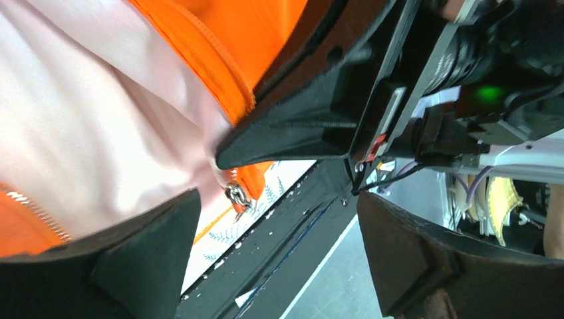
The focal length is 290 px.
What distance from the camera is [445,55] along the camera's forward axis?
157mm

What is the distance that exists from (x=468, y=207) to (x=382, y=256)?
79.9 centimetres

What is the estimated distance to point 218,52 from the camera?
0.447 feet

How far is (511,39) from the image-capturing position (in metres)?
0.155

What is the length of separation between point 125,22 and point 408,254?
0.154 meters

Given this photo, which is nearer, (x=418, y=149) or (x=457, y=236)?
(x=457, y=236)

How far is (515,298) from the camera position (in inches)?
2.02

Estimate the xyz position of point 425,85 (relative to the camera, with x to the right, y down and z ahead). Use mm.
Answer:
(74, -40, 149)

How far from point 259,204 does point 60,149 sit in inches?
6.89

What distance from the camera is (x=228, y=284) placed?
27.7 centimetres

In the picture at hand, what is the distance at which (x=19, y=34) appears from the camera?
15.5 centimetres

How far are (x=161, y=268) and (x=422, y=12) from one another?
0.504 feet

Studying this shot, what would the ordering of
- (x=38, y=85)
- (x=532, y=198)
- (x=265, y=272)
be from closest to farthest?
(x=38, y=85)
(x=265, y=272)
(x=532, y=198)

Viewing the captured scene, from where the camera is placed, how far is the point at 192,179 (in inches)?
9.23

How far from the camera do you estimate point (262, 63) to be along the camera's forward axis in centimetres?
25.2

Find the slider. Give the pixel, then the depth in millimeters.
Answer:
[237,195], 166 millimeters

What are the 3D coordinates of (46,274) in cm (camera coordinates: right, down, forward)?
(-4.4, 2.1, 5.3)

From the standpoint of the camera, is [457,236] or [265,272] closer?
[457,236]
